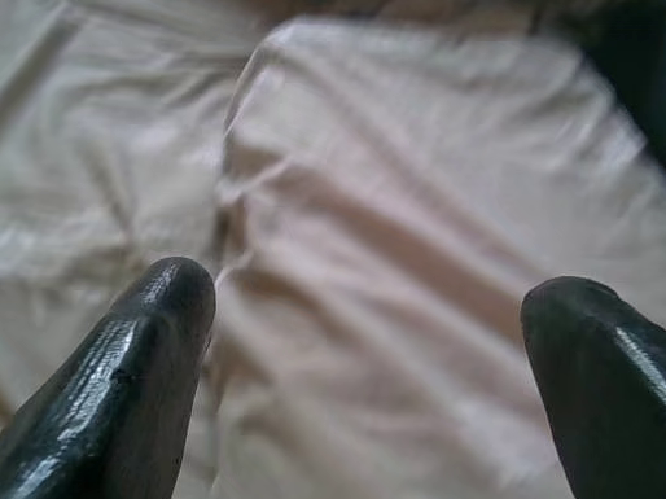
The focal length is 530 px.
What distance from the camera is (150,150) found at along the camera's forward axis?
0.51 m

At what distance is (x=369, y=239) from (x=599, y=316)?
256 millimetres

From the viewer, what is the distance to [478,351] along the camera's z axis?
0.28m

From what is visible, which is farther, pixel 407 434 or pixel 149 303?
pixel 407 434

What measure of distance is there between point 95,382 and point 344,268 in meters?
0.26

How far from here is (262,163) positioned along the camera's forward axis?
1.287ft

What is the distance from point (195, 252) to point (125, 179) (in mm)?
108

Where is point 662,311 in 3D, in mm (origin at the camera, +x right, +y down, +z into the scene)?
(207, 39, 324)

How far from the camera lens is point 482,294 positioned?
1.012 ft

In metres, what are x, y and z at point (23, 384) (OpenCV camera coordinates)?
(-0.197, 0.086, 0.326)

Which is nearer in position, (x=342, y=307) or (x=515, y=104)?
(x=342, y=307)

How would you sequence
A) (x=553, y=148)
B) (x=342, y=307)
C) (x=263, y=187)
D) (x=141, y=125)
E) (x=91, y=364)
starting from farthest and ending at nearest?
(x=141, y=125)
(x=553, y=148)
(x=263, y=187)
(x=342, y=307)
(x=91, y=364)

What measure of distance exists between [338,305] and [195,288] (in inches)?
7.88

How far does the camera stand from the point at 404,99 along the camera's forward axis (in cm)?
46.9

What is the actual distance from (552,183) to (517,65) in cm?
18.0

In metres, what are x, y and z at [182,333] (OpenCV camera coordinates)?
(-0.024, 0.013, 0.082)

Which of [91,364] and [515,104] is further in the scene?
[515,104]

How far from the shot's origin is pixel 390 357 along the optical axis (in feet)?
0.89

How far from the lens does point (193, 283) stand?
9.6 centimetres

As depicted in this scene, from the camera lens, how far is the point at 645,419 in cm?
6.5

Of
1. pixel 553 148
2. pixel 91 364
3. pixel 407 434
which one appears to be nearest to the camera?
pixel 91 364

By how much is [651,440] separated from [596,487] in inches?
0.64

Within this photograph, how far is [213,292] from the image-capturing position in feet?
0.35
